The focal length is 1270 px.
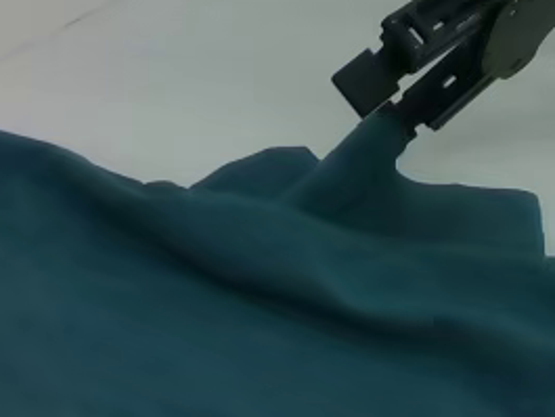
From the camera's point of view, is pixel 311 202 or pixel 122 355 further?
pixel 311 202

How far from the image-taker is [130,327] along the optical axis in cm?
43.7

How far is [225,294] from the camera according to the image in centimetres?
45.8

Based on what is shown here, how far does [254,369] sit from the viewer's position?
16.43 inches

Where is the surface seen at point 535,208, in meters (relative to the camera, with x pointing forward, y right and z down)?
(0.510, 0.104, 0.000)

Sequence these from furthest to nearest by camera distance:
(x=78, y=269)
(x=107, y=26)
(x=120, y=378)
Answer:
(x=107, y=26)
(x=78, y=269)
(x=120, y=378)

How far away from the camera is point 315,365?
421 millimetres

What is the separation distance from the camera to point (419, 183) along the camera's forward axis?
0.524 m

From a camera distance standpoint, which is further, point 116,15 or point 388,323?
point 116,15

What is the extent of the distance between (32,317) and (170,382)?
2.39 inches

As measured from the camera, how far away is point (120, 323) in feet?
1.438

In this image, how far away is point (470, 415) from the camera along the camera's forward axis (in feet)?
1.309

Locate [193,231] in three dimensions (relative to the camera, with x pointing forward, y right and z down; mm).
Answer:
(467, -30, 8)

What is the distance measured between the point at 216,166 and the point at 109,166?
4.6cm

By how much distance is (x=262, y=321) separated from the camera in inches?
17.46

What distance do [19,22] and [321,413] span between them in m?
0.397

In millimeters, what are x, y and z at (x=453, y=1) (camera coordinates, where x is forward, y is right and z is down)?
(459, 64, -76)

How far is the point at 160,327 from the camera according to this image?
1.437 feet

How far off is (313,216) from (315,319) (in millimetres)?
47

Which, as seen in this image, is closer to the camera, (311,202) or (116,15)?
(311,202)

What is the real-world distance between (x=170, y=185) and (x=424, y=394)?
0.142 m

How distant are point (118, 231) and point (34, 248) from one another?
0.102 ft

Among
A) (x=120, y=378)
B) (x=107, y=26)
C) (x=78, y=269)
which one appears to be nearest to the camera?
(x=120, y=378)
